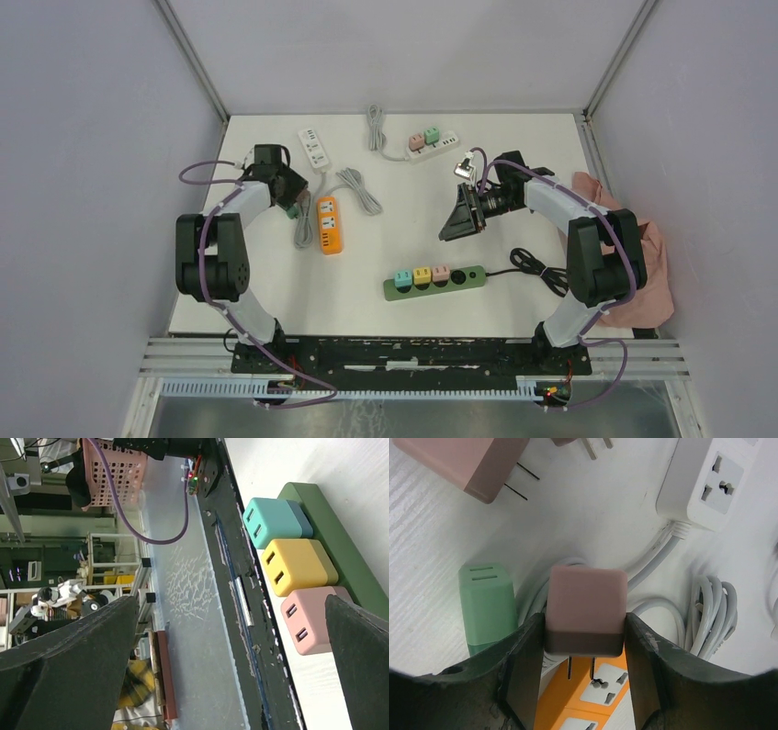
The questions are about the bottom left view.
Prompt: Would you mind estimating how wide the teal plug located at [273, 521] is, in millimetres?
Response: 49 millimetres.

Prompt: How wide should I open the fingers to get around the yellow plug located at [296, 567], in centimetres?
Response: 4.9 centimetres.

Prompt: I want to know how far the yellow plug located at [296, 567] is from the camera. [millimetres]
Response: 229 millimetres.

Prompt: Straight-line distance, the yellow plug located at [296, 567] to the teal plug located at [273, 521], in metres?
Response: 0.044 metres.

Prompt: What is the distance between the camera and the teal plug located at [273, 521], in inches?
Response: 9.9 inches.

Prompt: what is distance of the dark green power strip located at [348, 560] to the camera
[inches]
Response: 10.0 inches.

